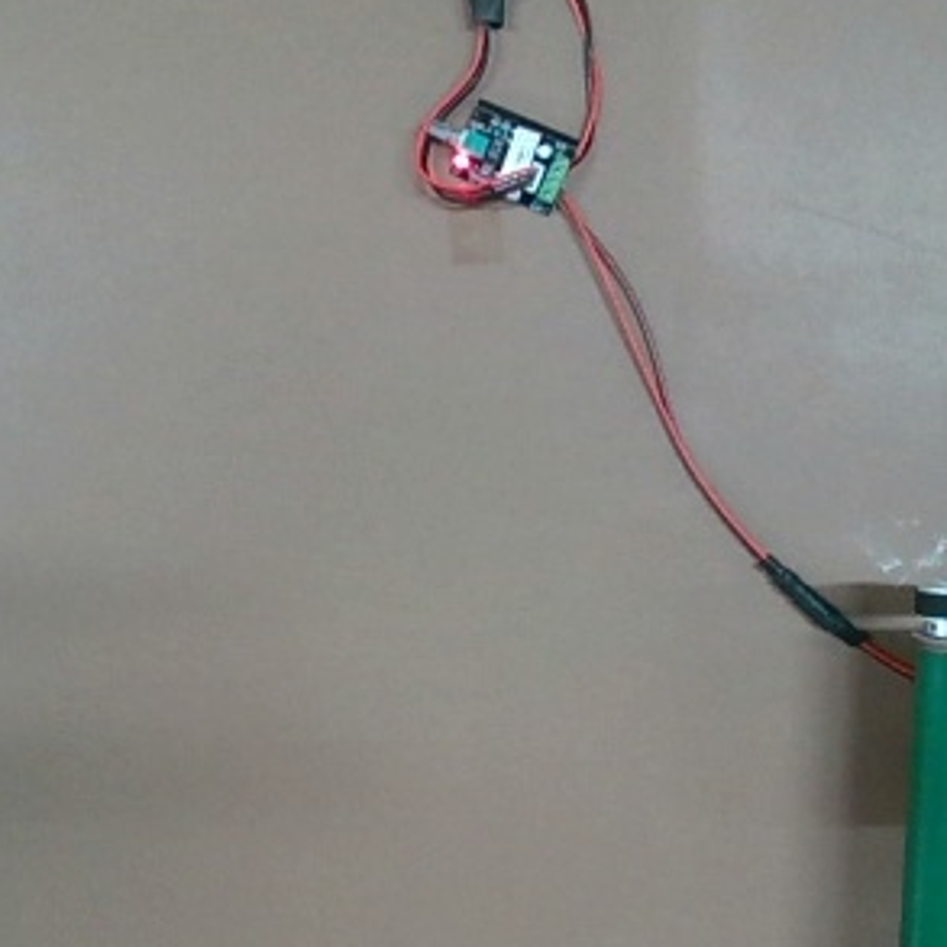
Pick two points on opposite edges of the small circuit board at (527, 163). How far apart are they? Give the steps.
Real size ≈ 4.9 cm
Endpoints: (464, 136), (565, 179)
Apparent size = √((565 - 464)² + (179 - 136)²) = 110 px
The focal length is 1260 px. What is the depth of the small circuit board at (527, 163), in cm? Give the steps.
Depth = focal length × real size / apparent size = 1260 × 4.9 / 110 = 56.1 cm
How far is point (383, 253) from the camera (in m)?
0.568
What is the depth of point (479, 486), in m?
0.581
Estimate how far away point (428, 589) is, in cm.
58.8
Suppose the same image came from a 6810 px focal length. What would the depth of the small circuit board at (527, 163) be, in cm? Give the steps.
Depth = focal length × real size / apparent size = 6810 × 4.9 / 110 = 303.4 cm
